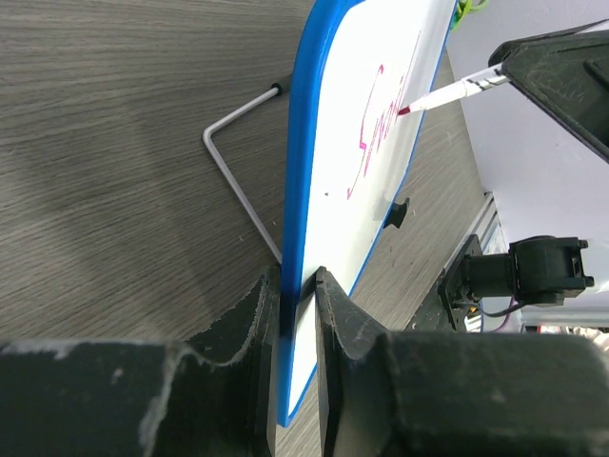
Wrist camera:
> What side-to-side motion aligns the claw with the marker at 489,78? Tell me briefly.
Probably 9.8 cm right.
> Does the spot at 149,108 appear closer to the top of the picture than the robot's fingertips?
Yes.
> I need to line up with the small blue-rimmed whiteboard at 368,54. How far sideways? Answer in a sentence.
I'd say 2.3 cm right.
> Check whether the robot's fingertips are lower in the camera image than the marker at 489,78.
Yes.
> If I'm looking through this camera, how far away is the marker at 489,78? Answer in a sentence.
The depth is 18.9 cm.
